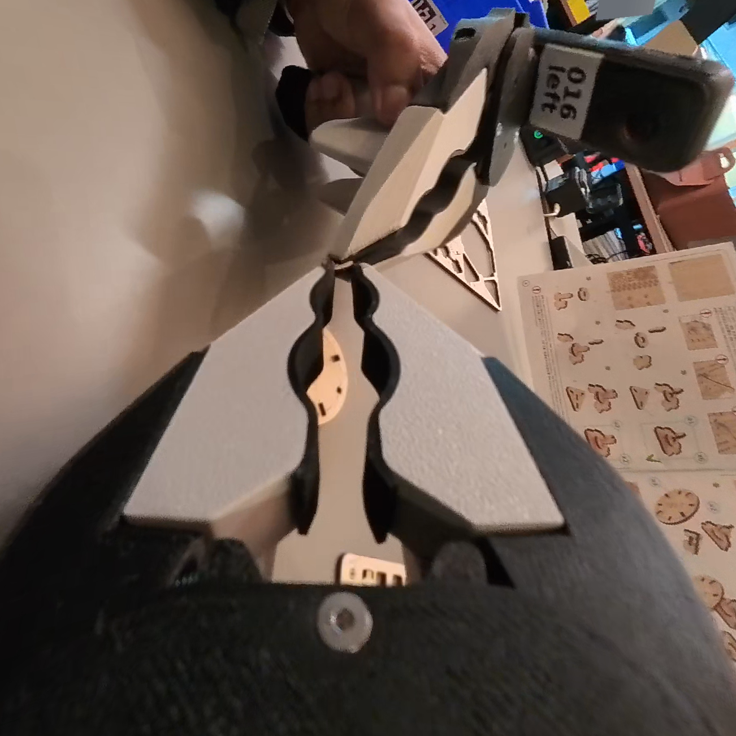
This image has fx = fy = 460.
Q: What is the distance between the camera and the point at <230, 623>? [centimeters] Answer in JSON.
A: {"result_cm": 5.3}
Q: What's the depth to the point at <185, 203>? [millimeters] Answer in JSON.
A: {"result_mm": 182}
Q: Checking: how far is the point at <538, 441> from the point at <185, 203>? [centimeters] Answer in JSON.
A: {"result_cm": 16.9}
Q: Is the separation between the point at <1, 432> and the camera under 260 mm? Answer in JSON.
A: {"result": true}
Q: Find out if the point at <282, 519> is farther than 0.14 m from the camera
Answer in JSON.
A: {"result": false}
